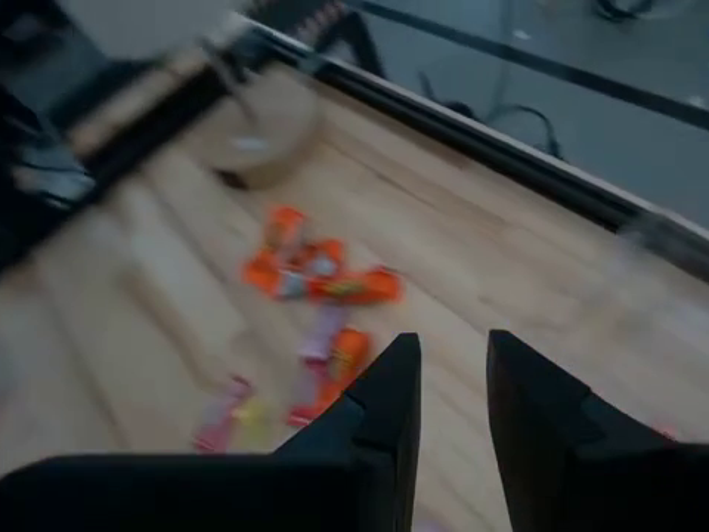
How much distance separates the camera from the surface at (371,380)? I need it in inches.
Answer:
About 3.1in from the camera.
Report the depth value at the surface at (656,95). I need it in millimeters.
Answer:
Estimated at 1453mm.
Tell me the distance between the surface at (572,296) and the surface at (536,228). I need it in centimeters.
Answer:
I get 6.8cm.
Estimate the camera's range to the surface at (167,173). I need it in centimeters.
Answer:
About 59.2cm.
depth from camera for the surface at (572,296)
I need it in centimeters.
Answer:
Somewhere near 34.3cm.
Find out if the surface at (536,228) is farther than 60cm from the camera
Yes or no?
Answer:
No.
